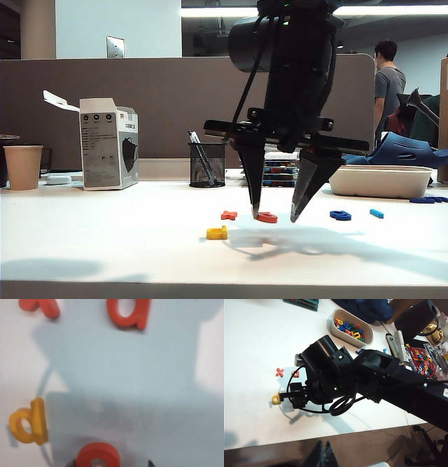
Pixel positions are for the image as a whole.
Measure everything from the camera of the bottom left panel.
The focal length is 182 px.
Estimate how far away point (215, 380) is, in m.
0.10
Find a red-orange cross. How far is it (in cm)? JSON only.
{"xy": [40, 304], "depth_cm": 9.3}
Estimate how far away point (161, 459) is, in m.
0.12
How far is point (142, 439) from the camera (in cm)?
11.5
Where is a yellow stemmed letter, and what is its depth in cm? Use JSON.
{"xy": [29, 421], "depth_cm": 11.7}
